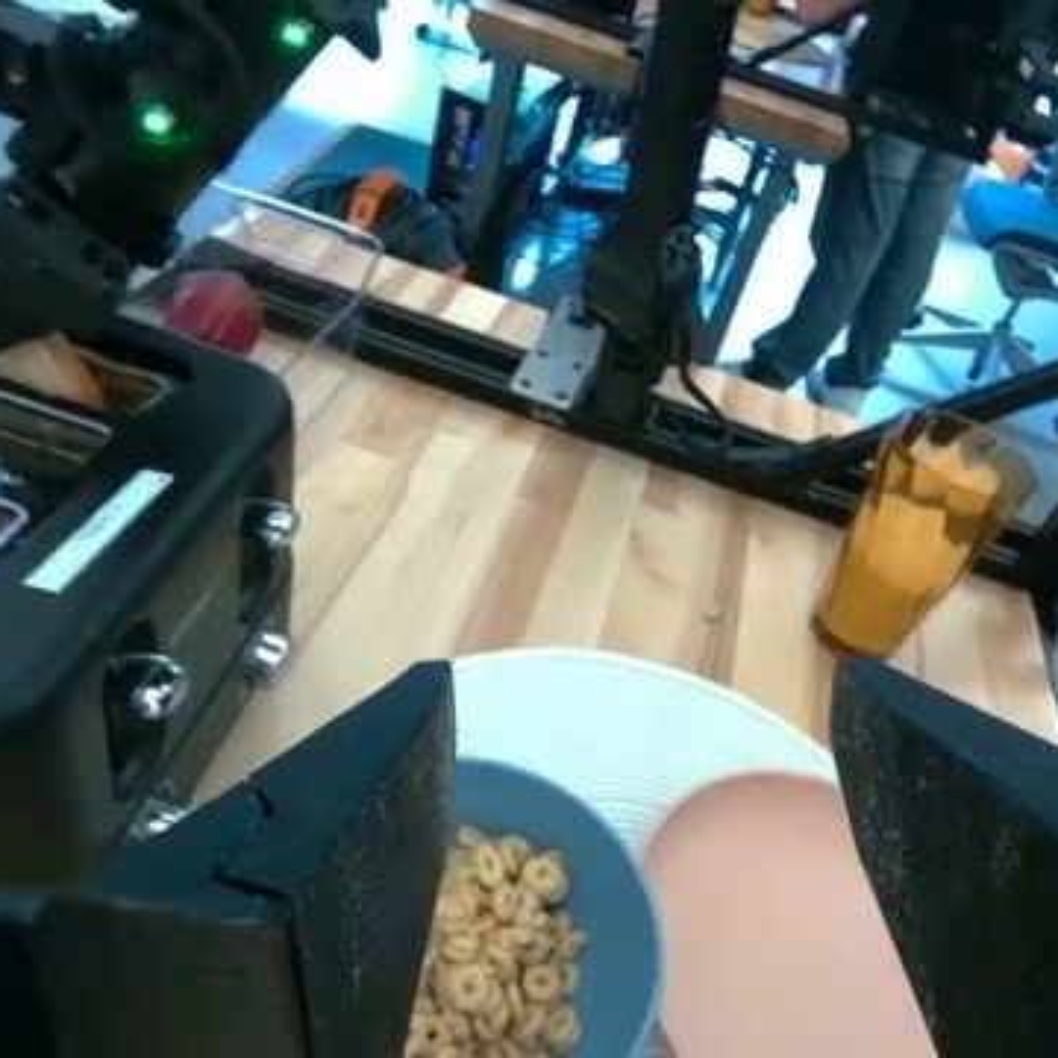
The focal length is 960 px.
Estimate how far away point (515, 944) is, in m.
0.39
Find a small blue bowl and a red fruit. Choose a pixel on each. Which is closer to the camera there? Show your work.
Small blue bowl: pixel (506, 803), depth ≈ 42.5 cm
Red fruit: pixel (213, 310), depth ≈ 65.4 cm
Comparison: 42.5 < 65.4
Answer: small blue bowl
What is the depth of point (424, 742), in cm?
8.7
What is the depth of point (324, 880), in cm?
6.4
